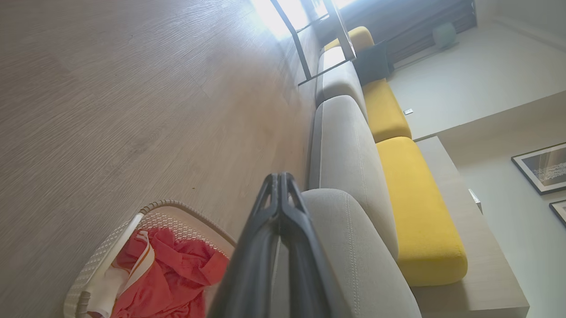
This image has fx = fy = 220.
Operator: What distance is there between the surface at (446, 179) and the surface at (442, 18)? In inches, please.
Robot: I get 99.6 inches.
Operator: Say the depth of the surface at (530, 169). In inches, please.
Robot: Maybe 77.5 inches.
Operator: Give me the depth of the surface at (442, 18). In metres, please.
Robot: It's roughly 3.015 metres from the lens.
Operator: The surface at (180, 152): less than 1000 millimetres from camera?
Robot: Yes.
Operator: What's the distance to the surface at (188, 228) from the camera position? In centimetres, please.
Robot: Estimated at 46.3 centimetres.
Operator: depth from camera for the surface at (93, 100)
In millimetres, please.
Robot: I'd estimate 479 millimetres.
